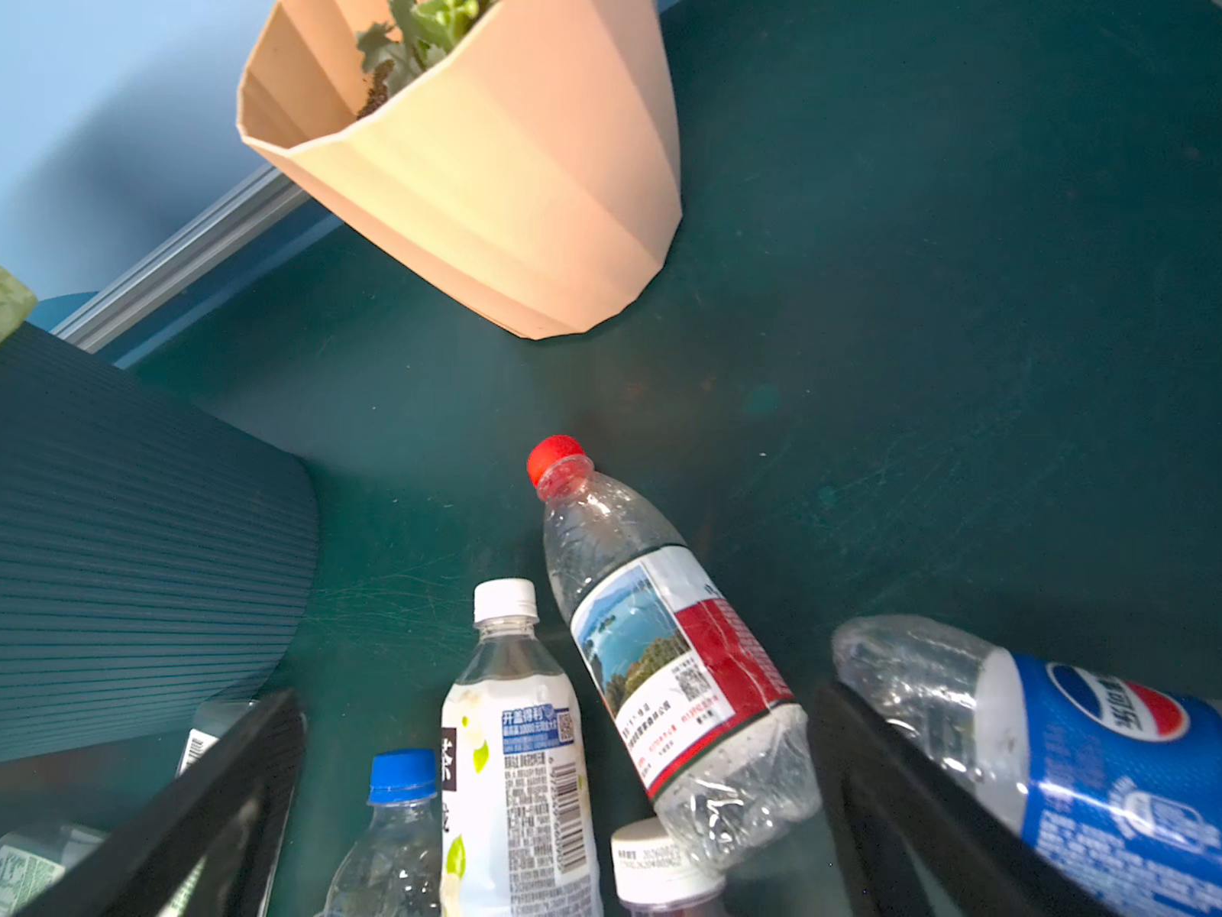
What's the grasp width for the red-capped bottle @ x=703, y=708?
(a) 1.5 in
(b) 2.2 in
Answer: b
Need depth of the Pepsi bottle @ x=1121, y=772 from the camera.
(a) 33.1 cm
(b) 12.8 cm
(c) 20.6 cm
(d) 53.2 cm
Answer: b
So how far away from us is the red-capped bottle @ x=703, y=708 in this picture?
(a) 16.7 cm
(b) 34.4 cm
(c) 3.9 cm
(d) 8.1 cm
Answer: a
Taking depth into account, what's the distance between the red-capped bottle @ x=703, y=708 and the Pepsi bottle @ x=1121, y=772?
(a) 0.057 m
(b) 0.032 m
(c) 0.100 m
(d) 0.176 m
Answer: c
